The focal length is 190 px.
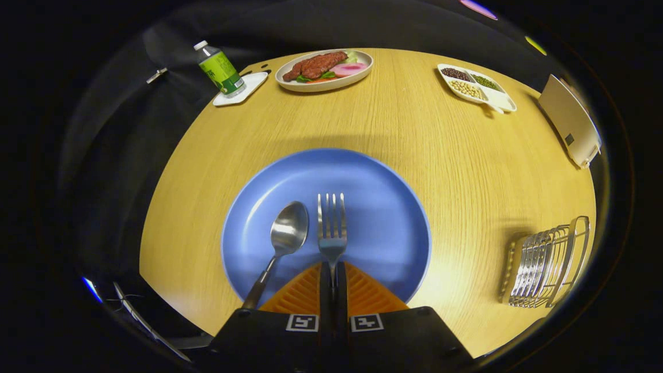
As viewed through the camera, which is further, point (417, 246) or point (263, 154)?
point (263, 154)

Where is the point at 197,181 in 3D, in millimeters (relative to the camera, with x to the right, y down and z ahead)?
(-234, -12, 271)

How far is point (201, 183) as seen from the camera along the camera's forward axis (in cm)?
26.7

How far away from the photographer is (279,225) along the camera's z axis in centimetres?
17.9

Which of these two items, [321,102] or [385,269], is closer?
[385,269]

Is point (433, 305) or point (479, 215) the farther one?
point (479, 215)

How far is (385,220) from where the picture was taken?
175 millimetres

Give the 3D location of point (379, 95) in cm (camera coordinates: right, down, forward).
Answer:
(7.8, -17.1, 26.9)

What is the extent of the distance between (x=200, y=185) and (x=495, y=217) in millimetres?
426

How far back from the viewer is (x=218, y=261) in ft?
0.653

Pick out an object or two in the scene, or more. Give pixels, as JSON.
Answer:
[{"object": "fork", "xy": [332, 231]}]

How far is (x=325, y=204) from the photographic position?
0.193 meters

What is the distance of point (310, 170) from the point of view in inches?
8.50

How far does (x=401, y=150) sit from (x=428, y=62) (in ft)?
1.129

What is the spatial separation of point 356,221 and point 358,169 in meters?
0.063

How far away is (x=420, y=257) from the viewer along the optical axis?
14.1 cm

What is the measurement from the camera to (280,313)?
63 millimetres

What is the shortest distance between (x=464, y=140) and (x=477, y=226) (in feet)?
0.437
